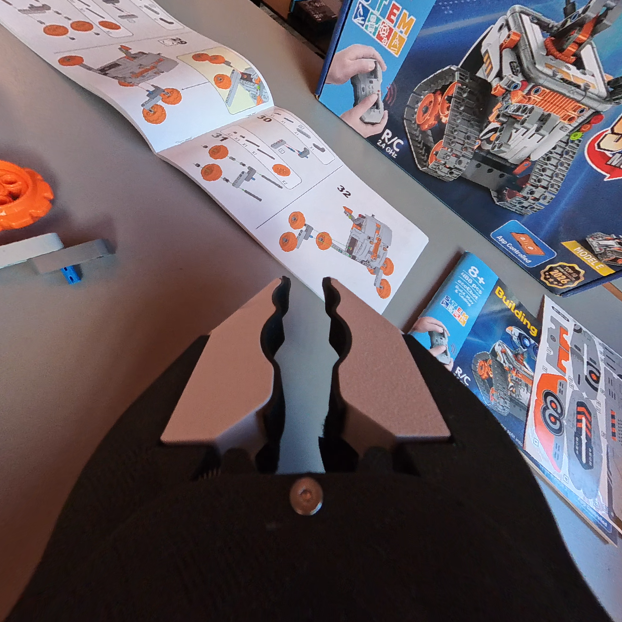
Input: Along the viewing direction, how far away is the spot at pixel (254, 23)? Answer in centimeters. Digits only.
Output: 29.2
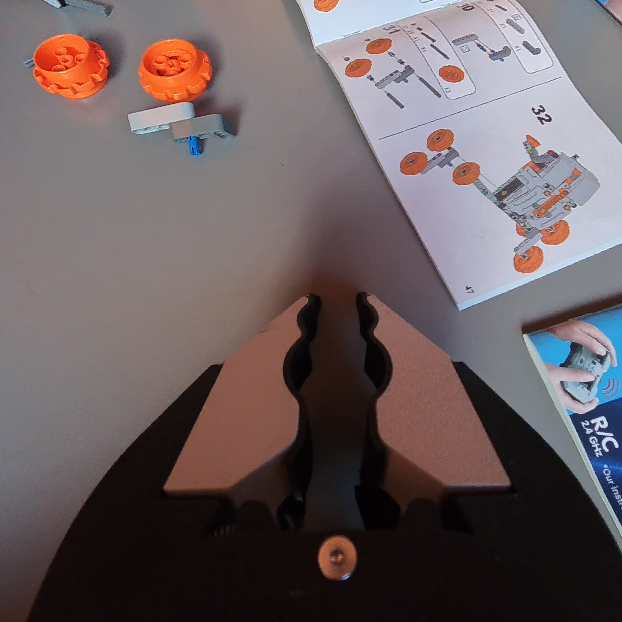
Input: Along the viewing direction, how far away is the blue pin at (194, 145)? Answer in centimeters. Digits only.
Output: 18.8
